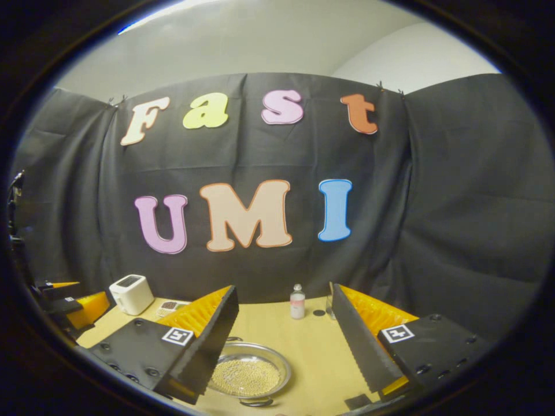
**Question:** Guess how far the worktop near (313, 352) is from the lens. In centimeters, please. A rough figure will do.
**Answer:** 43 cm

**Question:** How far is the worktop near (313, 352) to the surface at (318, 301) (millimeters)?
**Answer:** 379 mm

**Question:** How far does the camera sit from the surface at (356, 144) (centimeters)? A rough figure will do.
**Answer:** 82 cm

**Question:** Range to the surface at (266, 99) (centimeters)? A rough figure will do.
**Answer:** 77 cm

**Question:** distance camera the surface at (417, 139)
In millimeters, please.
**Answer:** 776 mm

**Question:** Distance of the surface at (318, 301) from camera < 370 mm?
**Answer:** no

